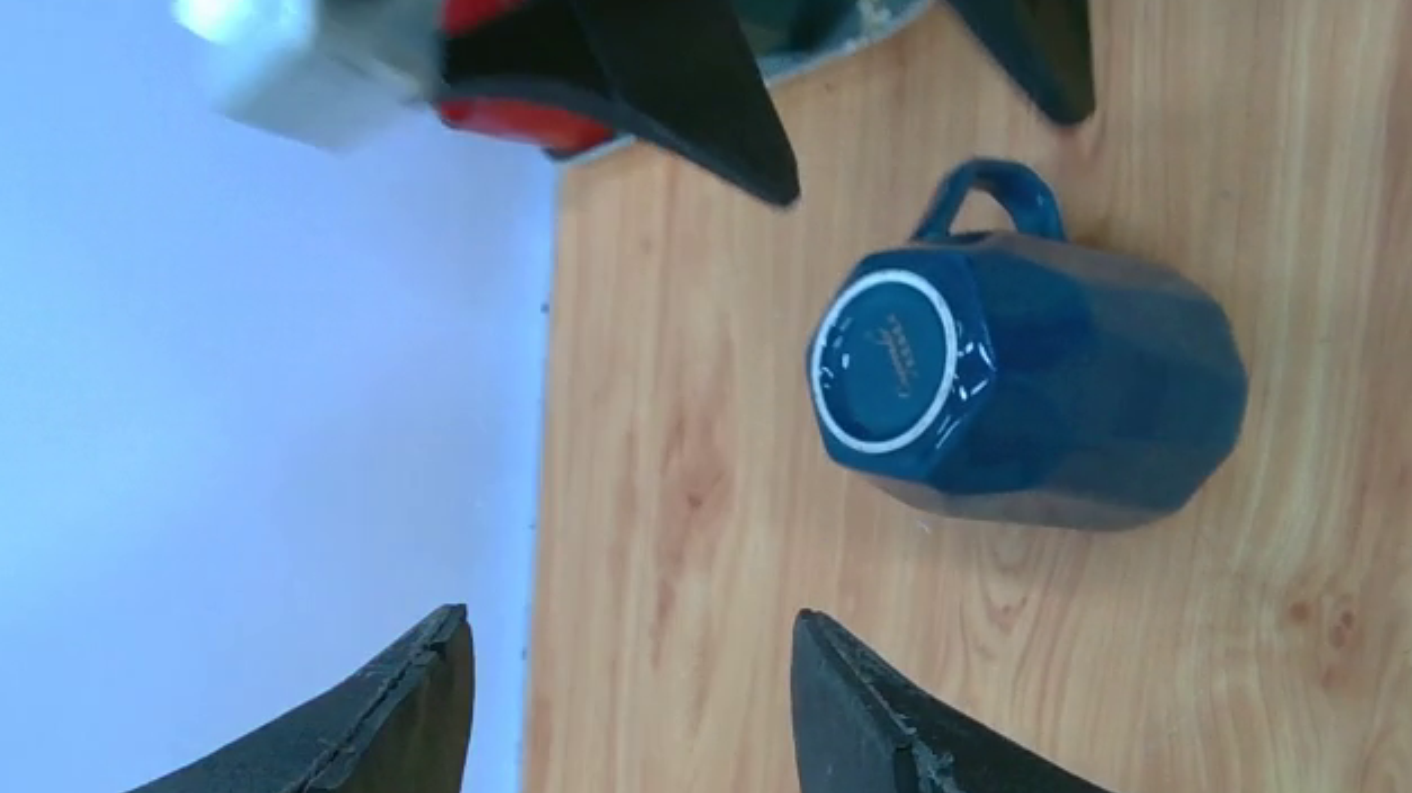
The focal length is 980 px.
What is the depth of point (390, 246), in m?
0.572
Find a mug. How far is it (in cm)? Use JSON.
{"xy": [1025, 375], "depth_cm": 23.0}
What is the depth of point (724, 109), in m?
0.269
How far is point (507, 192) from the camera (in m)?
0.609
